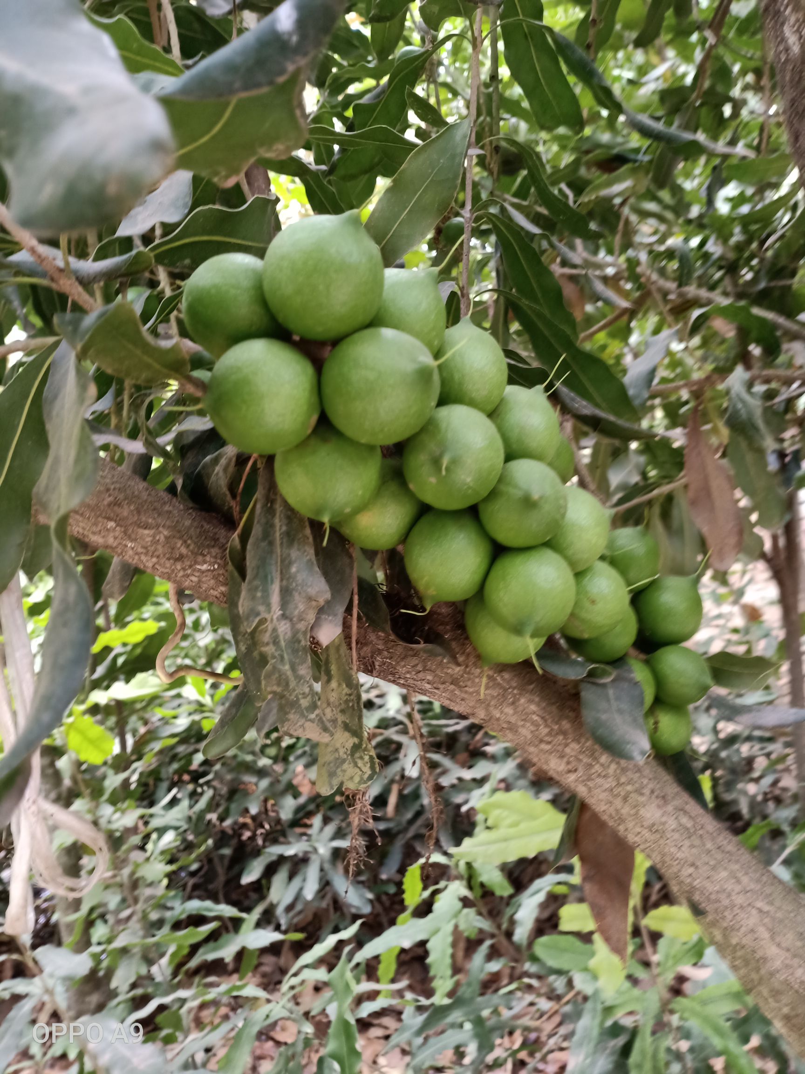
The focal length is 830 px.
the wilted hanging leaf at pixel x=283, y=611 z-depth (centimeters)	21.3
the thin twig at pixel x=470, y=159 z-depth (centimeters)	29.8
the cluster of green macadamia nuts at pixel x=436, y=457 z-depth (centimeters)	21.1
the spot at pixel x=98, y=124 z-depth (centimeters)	12.2
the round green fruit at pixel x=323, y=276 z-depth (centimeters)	18.9
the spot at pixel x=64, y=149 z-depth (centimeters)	12.3
